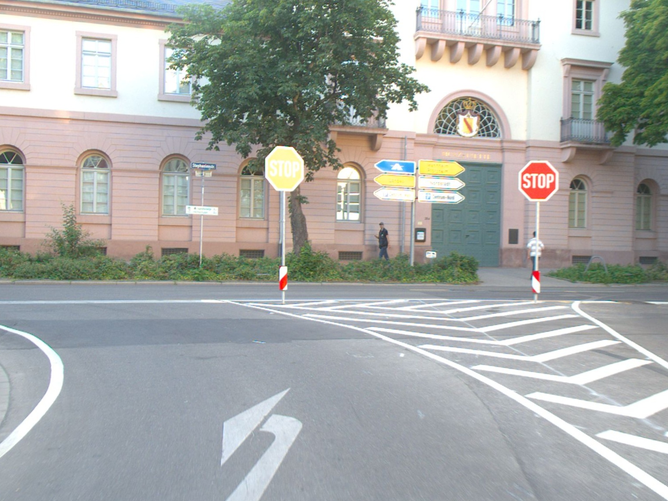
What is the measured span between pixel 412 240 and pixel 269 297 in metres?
15.3

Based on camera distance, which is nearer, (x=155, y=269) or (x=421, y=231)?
(x=155, y=269)

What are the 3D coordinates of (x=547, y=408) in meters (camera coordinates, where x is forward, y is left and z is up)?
(6.36, -1.93, -1.36)

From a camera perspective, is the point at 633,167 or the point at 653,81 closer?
the point at 653,81

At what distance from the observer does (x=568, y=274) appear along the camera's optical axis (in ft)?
90.5

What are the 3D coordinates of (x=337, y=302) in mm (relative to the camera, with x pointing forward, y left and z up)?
(15472, -81, -1073)

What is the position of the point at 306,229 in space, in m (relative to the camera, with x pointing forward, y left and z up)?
(24.10, 0.93, 0.66)

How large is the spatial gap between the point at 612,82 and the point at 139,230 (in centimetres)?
1963

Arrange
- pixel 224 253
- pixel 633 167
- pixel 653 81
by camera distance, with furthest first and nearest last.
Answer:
pixel 633 167, pixel 653 81, pixel 224 253

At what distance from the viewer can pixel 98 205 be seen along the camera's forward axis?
28532mm

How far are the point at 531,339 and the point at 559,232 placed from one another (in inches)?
906

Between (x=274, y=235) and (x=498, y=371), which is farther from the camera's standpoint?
(x=274, y=235)

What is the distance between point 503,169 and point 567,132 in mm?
3370

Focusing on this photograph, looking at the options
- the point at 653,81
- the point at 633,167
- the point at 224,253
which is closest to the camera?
the point at 224,253

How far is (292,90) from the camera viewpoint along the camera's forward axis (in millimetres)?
22085

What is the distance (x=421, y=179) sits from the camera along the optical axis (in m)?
25.3

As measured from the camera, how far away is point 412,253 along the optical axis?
3064cm

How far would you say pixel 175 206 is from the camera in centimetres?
2922

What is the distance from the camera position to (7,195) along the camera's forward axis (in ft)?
91.4

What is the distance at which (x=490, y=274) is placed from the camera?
1088 inches

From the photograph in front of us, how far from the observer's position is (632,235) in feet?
108

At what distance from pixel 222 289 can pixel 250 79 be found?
22.4ft

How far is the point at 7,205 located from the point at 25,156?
1930 millimetres
